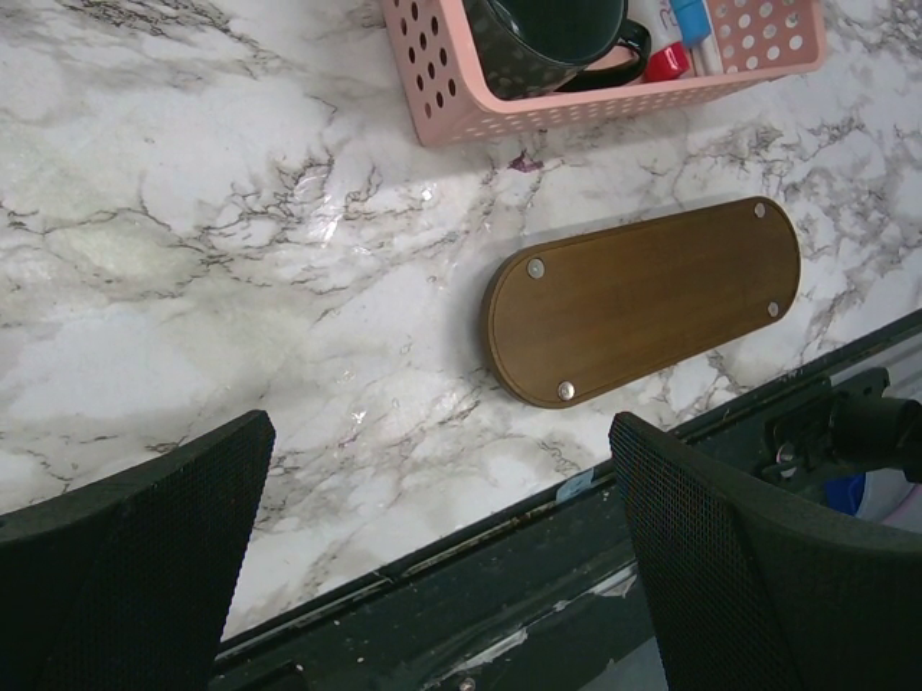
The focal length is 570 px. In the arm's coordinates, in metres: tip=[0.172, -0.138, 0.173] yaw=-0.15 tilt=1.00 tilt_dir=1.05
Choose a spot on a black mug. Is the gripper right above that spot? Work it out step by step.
Black mug: at (536, 43)
Where the gripper would land: (298, 395)
Offset right in the picture ≈ 0.083 m
Offset up in the picture ≈ 0.162 m
Picture right, in the arm's axes = (cos(yaw), sin(yaw)) = (cos(-0.15), sin(-0.15)) = (0.989, -0.149)
Picture up, in the arm's axes = (-sin(yaw), cos(yaw)) = (0.149, 0.989)
Move = offset right · picture right + offset up · picture up = 0.083 · (0.989, -0.149) + 0.162 · (0.149, 0.989) = (0.106, 0.148) m
New position = tip + move = (0.172, -0.138) + (0.106, 0.148) = (0.278, 0.010) m
Distance to move = √(0.106² + 0.148²) = 0.182 m
Lined up (within 0.02 m)? 0.182 ≥ 0.02, so no
